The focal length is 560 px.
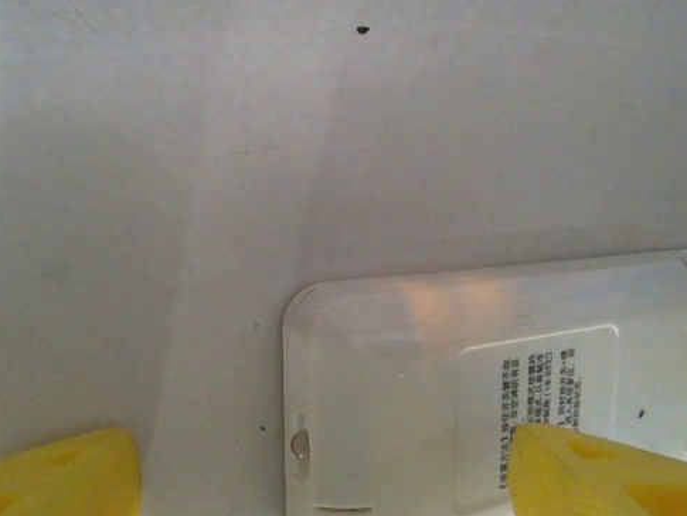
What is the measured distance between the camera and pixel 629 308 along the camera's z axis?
12.1 centimetres

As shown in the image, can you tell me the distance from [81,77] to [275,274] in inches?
1.80

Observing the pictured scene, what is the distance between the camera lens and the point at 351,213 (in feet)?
0.352

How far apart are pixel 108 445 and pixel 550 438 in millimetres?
67

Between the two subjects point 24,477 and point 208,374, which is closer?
point 24,477

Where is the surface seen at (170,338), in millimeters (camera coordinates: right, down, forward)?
(-30, 14, 94)

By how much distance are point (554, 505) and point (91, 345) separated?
7.4 centimetres

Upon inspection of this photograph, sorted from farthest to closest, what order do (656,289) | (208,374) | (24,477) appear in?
(656,289)
(208,374)
(24,477)

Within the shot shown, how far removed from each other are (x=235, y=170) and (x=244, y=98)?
0.013m

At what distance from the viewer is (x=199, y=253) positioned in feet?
0.310

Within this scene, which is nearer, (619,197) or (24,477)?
(24,477)

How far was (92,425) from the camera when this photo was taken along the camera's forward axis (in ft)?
0.294

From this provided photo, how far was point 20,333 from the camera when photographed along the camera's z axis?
0.273 feet

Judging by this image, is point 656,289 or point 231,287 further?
point 656,289

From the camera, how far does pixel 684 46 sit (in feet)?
0.481

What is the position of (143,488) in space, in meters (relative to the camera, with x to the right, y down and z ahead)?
(-0.034, 0.040, 0.095)

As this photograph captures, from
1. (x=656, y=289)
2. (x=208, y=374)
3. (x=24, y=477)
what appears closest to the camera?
(x=24, y=477)

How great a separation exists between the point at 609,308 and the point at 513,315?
0.026 m

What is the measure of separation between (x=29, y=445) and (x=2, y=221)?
3.6 centimetres

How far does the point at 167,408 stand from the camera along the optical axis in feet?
0.312

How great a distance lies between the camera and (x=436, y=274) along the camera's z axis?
0.115 meters

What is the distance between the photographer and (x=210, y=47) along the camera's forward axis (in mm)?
92

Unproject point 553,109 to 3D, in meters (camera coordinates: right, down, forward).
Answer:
(0.048, -0.034, 0.128)
